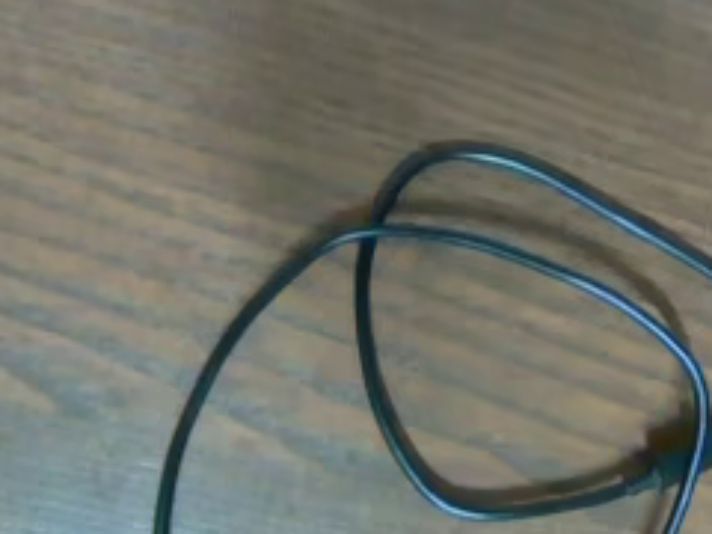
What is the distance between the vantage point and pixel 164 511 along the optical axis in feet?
0.918

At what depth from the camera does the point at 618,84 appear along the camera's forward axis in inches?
12.10

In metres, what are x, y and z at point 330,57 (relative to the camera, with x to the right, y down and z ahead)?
(-0.007, -0.064, 0.300)

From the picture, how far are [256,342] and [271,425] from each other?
2.5 cm

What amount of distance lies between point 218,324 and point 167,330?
0.015 meters

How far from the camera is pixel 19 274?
285 millimetres

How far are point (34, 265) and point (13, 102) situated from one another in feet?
0.159

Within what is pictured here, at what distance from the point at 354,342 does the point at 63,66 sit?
0.119m

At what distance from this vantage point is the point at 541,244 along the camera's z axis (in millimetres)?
299

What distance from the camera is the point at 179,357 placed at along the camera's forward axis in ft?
0.940

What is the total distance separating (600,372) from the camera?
0.972 feet

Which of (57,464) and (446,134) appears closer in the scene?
(57,464)

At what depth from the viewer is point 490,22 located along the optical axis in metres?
0.306

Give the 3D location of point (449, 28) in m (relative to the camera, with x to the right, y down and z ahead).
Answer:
(0.030, -0.075, 0.305)

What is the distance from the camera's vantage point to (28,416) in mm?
281

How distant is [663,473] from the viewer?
0.293 meters

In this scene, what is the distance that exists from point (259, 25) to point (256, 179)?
48 millimetres

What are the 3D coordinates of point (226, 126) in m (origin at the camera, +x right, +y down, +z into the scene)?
(-0.038, -0.042, 0.295)

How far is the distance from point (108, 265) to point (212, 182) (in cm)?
3.9
